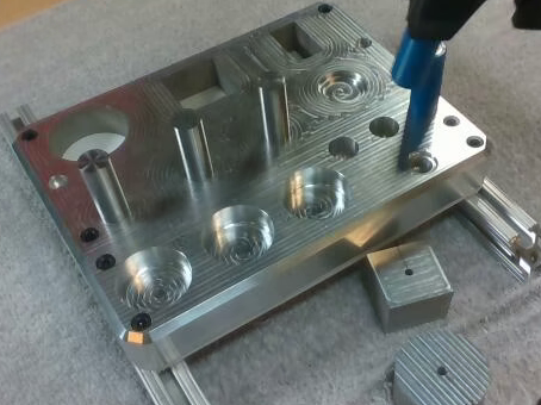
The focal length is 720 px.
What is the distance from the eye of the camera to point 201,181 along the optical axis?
0.433 m

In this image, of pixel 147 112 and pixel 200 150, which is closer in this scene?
pixel 200 150

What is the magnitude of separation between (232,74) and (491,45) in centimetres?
22.0

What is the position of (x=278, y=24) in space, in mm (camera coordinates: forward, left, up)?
(524, -6, 127)

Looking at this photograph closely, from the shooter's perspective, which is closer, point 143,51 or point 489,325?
point 489,325

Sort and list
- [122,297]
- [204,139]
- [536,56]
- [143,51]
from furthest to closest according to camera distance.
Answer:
[143,51] > [536,56] > [204,139] > [122,297]

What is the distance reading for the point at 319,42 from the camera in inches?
19.98

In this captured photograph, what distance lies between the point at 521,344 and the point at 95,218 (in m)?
0.254

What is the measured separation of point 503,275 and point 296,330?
0.133 m

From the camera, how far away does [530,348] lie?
1.340 feet

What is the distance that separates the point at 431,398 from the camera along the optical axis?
0.365 m

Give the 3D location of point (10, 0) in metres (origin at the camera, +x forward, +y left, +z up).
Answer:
(0.670, 0.230, 0.178)

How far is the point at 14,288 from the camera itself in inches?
18.32

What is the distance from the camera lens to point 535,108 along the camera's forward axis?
20.89 inches

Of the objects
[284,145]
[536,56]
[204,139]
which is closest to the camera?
[204,139]

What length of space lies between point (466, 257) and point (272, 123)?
0.148 meters

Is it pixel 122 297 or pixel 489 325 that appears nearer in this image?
pixel 122 297

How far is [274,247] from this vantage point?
0.399m

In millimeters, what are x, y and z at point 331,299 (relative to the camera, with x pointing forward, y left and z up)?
(440, -37, -59)

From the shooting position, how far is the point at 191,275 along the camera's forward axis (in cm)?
39.3

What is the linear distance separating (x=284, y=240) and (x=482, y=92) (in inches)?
9.23

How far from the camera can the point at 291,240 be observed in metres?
0.402

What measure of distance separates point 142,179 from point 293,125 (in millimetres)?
99
